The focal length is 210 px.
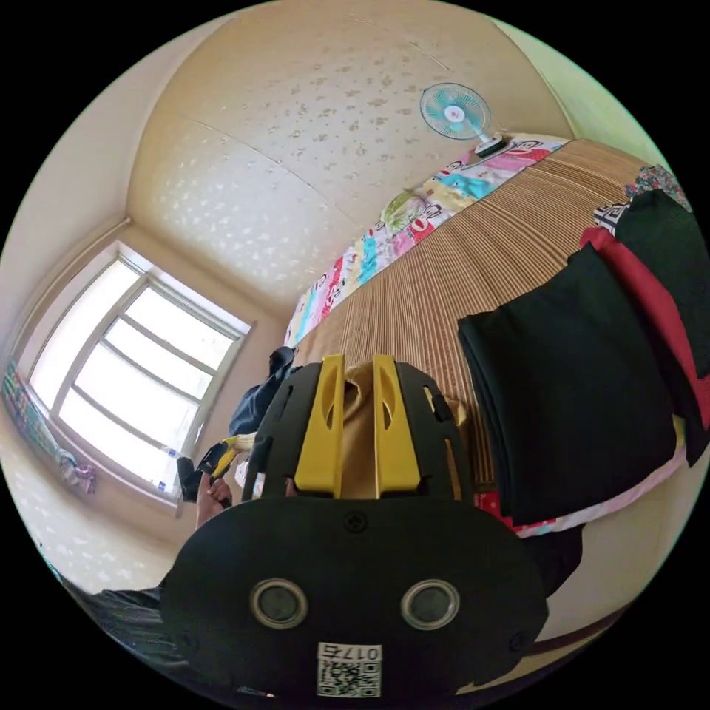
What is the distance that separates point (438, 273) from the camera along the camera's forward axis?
607 millimetres

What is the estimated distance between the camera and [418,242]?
802 mm

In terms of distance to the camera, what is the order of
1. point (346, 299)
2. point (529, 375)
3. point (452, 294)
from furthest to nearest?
point (346, 299), point (452, 294), point (529, 375)

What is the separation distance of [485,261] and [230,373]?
80.64 inches

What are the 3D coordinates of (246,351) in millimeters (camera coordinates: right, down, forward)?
(-1095, -117, 1906)

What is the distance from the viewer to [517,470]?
183mm

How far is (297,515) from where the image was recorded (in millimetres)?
46

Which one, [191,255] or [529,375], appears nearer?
[529,375]

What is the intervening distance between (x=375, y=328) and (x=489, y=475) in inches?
22.94

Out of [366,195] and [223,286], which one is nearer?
[366,195]

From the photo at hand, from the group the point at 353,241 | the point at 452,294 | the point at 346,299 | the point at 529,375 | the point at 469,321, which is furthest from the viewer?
the point at 353,241

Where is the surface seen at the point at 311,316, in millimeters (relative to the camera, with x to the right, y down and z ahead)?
(-321, -336, 1457)

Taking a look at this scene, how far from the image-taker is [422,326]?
55.6 centimetres

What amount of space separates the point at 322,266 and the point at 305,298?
0.342 m

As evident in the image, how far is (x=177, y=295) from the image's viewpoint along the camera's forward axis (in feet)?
5.506

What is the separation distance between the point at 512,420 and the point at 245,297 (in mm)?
2462

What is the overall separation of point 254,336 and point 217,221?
1218 millimetres

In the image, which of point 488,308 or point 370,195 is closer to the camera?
point 488,308

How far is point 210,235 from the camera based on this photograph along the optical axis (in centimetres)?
150.6

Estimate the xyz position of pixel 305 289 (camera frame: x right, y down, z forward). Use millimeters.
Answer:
(-515, -743, 1979)

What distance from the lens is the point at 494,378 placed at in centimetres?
26.4

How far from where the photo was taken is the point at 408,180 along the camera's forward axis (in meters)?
1.118

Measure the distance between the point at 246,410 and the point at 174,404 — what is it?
1385 mm
